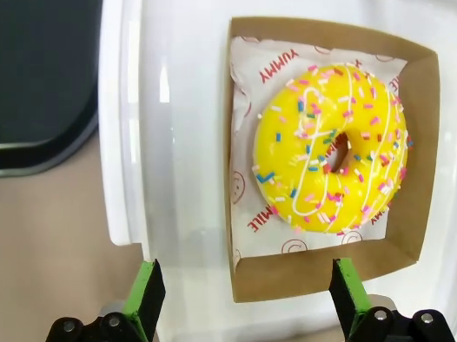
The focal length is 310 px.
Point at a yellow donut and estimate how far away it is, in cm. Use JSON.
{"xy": [334, 100], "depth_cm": 14.2}
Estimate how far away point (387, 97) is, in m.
0.15
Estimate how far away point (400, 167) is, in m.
0.16
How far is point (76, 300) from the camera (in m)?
0.16
